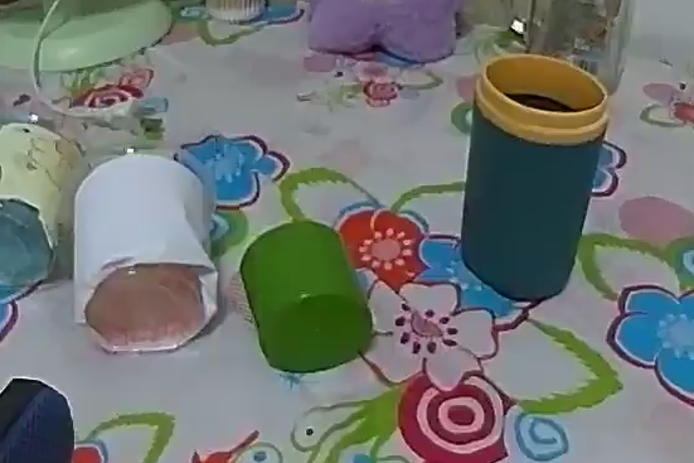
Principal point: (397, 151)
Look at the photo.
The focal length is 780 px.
pos of the white-wrapped cup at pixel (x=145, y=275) relative to cam, x right, y down, z forward, in metres
=> (-0.107, 0.046, 0.316)
